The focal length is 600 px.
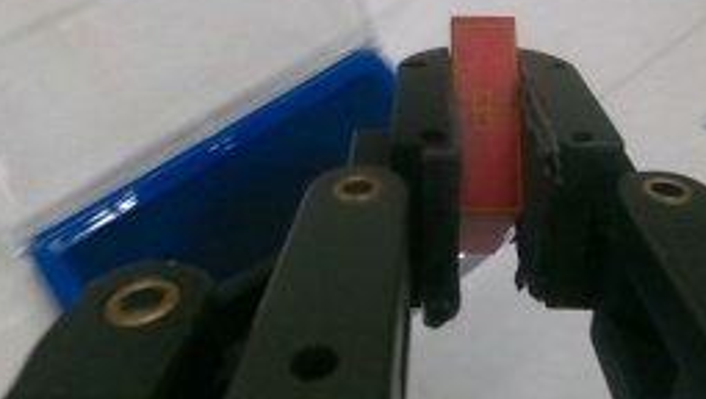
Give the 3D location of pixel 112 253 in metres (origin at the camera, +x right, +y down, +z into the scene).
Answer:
(-0.073, 0.016, 0.200)

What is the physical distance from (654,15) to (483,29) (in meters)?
0.18

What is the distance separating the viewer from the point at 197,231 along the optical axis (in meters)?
0.20

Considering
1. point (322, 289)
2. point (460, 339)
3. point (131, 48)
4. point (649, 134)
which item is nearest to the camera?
point (322, 289)

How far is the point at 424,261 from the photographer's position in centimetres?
8.9

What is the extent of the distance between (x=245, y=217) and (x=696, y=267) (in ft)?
0.52

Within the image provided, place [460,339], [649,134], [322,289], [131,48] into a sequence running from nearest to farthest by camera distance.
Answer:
[322,289]
[460,339]
[649,134]
[131,48]

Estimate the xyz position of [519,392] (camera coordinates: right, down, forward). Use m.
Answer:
(0.053, 0.061, 0.189)

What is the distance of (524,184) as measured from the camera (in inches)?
3.84

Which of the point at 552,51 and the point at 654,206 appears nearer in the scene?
the point at 654,206

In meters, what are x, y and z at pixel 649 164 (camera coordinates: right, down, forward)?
(0.114, -0.013, 0.218)

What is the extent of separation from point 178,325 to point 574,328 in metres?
0.16

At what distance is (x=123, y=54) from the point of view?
24.9 cm

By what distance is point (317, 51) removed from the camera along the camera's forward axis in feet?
0.81

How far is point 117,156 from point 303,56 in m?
0.08

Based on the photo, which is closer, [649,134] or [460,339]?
[460,339]

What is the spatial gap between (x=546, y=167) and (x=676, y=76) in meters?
0.19

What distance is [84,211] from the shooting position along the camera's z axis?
20.1 centimetres

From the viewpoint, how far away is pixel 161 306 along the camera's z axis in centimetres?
6.9

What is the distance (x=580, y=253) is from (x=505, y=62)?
0.132 feet

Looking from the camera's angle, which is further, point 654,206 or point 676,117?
point 676,117

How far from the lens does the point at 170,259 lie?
0.649 ft

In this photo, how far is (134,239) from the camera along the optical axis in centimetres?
20.1
